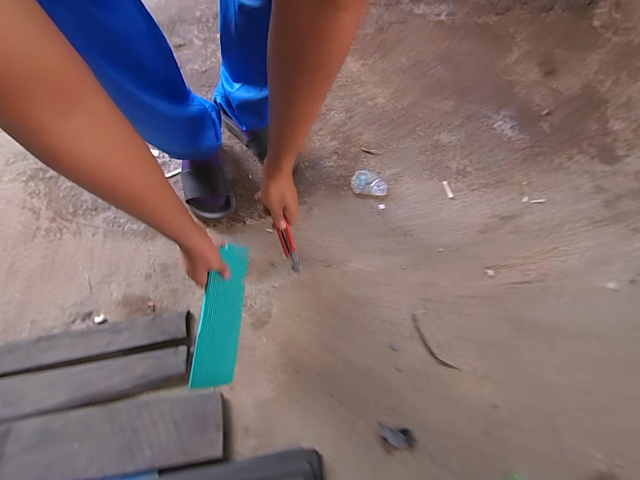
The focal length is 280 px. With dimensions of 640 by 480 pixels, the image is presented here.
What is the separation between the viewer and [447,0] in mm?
1037

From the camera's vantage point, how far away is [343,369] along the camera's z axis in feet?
2.099

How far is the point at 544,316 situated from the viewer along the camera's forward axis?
70.9 cm

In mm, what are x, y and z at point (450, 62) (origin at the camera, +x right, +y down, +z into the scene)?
(449, -612, 967)

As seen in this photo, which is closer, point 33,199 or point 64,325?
point 64,325

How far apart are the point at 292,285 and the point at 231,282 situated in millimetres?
172

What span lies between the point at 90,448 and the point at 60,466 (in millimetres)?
56

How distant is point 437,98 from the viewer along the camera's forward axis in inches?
36.32

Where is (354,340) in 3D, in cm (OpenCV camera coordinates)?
(8.2, 24.0, 66.9)

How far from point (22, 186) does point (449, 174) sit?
3.763ft

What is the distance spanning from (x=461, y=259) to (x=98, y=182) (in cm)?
77.0

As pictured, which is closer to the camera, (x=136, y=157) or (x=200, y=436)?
(x=136, y=157)

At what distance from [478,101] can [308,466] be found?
43.36 inches

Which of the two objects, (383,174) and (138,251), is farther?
(383,174)

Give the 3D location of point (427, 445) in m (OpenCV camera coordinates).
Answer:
(0.232, 0.440, 0.603)

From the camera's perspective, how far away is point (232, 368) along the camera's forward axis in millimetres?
569

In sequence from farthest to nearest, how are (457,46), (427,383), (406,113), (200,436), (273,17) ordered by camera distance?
(457,46)
(406,113)
(427,383)
(200,436)
(273,17)

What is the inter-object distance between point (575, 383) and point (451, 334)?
279mm

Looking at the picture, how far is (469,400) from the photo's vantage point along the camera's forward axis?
25.04 inches

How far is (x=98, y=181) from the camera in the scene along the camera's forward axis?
30.4 cm

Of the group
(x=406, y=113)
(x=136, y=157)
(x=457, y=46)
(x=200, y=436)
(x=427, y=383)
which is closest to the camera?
(x=136, y=157)

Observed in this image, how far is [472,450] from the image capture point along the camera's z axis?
0.601m

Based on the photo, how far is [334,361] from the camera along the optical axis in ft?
2.118
